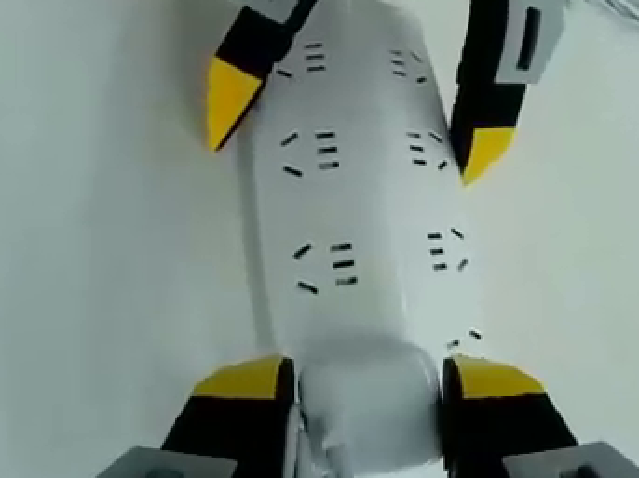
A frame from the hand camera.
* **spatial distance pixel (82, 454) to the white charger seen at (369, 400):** 13.4 centimeters
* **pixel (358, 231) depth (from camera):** 14.7 centimeters
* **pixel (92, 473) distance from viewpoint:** 12.9 centimeters
